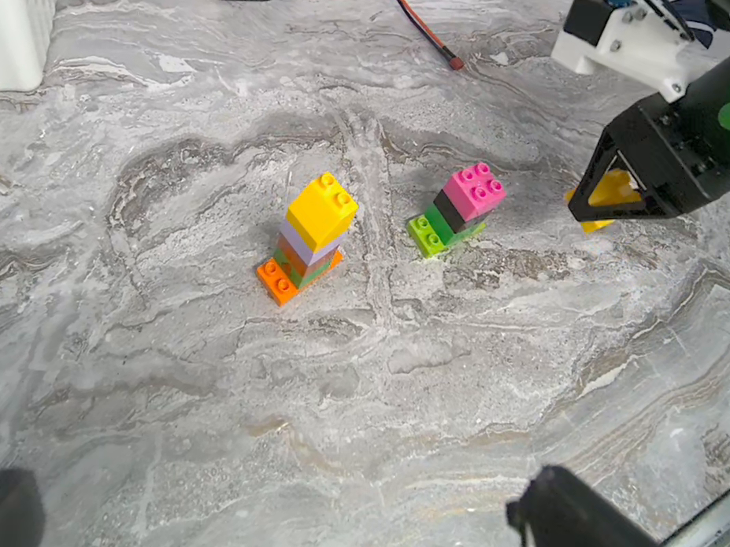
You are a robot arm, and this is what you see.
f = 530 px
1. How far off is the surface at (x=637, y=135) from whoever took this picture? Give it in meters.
0.359 metres
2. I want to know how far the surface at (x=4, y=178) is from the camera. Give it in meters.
0.370 metres
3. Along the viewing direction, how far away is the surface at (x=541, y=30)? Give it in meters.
0.627 metres
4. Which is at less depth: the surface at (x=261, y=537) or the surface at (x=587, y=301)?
the surface at (x=261, y=537)
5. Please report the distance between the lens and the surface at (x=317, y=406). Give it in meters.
0.379 metres
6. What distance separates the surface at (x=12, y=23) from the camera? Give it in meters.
0.339 metres
